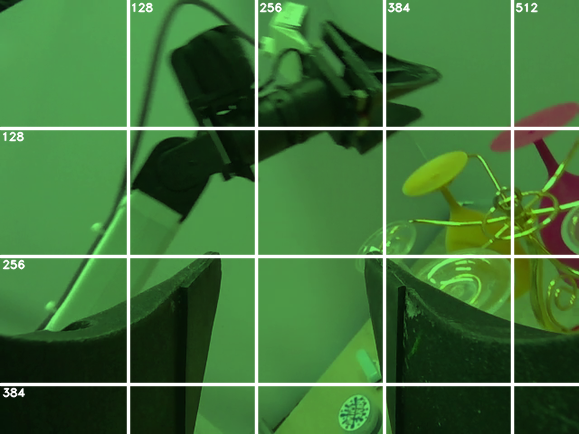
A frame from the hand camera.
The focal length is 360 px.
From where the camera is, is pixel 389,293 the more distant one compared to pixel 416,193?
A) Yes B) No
B)
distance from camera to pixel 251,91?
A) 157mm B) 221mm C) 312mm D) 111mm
C)
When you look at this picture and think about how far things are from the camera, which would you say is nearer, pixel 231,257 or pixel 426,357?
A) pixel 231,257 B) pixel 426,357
B)
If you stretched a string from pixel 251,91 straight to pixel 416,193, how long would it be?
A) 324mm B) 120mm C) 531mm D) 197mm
D)
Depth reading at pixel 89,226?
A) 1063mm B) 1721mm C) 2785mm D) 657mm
D)
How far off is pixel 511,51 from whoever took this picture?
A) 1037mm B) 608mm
B)
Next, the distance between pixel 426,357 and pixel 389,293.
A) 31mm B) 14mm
A)
